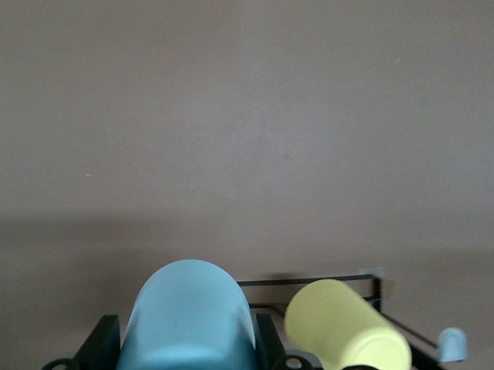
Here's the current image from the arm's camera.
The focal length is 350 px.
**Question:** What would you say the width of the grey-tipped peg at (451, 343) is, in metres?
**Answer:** Close to 0.022 metres.

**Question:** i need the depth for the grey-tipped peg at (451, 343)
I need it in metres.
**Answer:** I'd estimate 0.264 metres.

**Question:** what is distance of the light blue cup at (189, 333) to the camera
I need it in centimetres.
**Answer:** 13.1 centimetres.

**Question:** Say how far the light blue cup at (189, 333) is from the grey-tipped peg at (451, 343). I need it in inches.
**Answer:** That's roughly 9.5 inches.

